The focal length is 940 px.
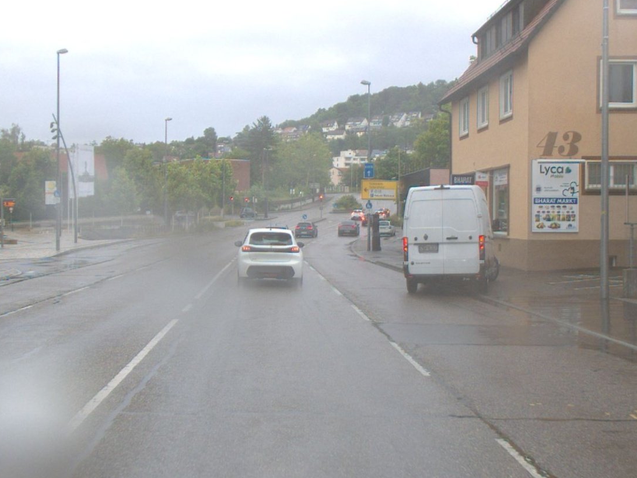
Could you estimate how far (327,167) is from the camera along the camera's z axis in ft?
195

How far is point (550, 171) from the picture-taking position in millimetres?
30456

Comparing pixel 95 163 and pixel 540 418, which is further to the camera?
pixel 95 163

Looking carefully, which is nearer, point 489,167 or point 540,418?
point 540,418

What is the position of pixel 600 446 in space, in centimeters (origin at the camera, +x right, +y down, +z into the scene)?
(196, 138, 664)

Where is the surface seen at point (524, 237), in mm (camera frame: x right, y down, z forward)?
(6751, -46, 31186)

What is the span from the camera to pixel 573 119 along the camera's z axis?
30.5 m

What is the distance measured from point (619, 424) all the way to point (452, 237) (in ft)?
48.8

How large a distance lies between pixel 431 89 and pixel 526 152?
2830 cm

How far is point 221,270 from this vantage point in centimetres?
3038

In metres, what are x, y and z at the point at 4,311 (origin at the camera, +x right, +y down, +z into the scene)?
(-5.82, 1.29, 17.32)

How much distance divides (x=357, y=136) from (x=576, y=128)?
96.5 ft

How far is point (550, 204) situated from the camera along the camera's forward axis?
30503 mm

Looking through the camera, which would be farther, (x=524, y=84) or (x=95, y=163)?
(x=95, y=163)

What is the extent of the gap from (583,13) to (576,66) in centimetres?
162

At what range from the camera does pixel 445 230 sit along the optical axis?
22.4 m

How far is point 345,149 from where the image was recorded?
194 ft

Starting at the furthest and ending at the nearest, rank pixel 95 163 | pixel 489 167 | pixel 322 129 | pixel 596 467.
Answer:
1. pixel 95 163
2. pixel 322 129
3. pixel 489 167
4. pixel 596 467

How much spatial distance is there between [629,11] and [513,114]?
4.80m

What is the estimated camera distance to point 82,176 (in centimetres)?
7788

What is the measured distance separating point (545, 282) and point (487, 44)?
54.6 ft

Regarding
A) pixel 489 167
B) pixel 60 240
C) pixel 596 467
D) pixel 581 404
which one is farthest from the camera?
pixel 60 240

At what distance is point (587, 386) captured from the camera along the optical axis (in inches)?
371
